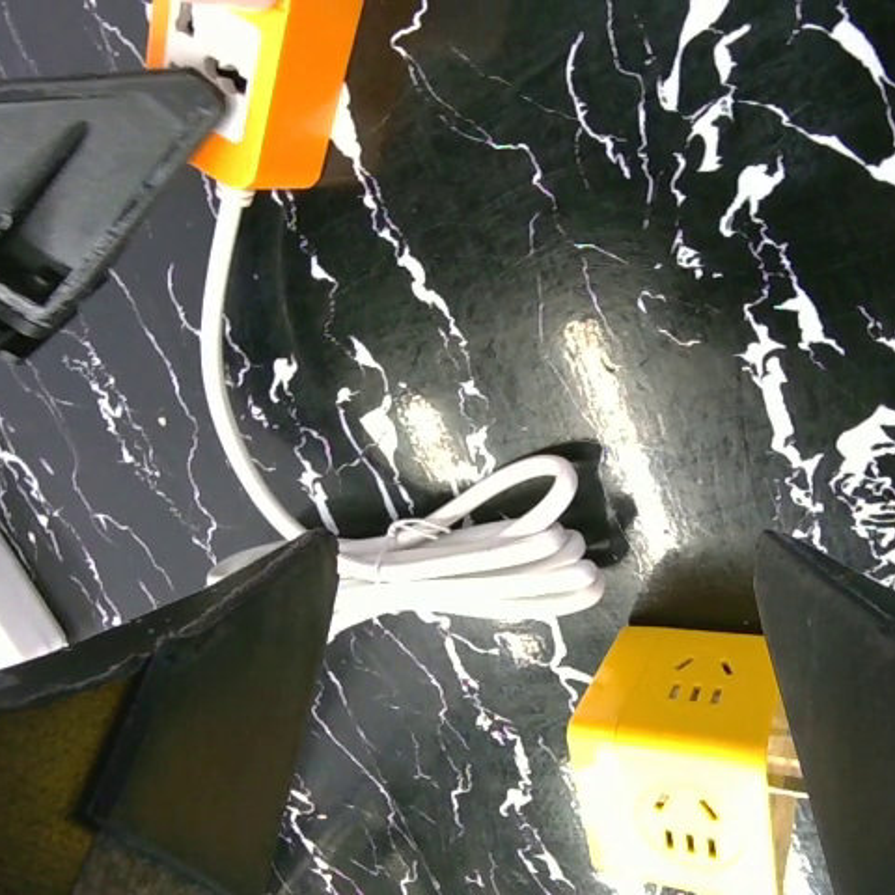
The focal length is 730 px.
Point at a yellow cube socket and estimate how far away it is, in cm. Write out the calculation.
Pixel: (670, 726)
Endpoints: (571, 760), (767, 760)
Size in pixels = 767 − 571 = 196 px
Physical size ≈ 5.8 cm
Depth = focal length × physical size ÷ size in pixels = 730 × 5.8 ÷ 196 = 21.6 cm
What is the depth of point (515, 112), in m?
0.216
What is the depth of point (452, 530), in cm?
25.6
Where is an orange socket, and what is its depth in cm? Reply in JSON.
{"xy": [276, 60], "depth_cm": 20.8}
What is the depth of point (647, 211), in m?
0.211
